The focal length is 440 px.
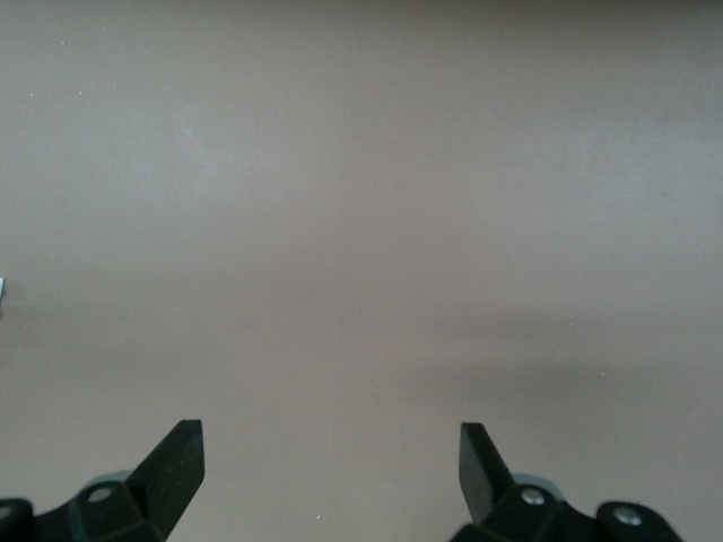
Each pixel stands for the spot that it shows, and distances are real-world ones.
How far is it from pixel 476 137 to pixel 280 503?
545 mm

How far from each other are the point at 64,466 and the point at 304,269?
1.400ft

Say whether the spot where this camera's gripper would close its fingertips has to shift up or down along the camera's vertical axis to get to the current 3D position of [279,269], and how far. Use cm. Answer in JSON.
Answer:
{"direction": "up", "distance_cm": 6.4}

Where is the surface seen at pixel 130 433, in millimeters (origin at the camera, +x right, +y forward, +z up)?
(-313, 580, -215)

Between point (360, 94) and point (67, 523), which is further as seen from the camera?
point (360, 94)

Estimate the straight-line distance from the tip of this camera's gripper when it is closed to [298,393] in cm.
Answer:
42.8

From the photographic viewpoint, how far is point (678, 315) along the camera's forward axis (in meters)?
0.559

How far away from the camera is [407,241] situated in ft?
1.794

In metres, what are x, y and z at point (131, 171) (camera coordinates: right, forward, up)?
(-0.287, 0.536, 0.126)

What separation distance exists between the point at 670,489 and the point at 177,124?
31.61 inches

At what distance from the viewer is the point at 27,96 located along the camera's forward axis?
52.4cm

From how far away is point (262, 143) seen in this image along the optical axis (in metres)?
0.532

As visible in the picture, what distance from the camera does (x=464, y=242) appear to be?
0.547 meters

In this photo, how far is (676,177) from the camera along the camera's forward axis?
53.7cm

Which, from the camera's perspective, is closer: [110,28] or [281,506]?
[110,28]

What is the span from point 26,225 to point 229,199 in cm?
26.1

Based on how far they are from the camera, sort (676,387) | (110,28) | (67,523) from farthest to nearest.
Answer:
(676,387) > (110,28) > (67,523)

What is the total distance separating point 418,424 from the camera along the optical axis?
22.77 inches

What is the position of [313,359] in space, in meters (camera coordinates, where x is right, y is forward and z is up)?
(-0.066, 0.567, -0.113)

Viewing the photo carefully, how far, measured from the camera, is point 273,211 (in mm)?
542

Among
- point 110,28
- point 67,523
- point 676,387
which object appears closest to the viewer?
point 67,523

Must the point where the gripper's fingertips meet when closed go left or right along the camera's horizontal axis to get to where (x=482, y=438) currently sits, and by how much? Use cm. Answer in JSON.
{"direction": "right", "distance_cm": 4.7}

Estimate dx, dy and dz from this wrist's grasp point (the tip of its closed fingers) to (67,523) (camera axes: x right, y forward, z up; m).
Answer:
(-0.056, -0.066, 0.003)

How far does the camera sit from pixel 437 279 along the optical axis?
1.815 feet

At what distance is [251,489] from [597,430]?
47.2cm

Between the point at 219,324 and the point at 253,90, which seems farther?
the point at 219,324

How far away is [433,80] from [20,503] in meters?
0.525
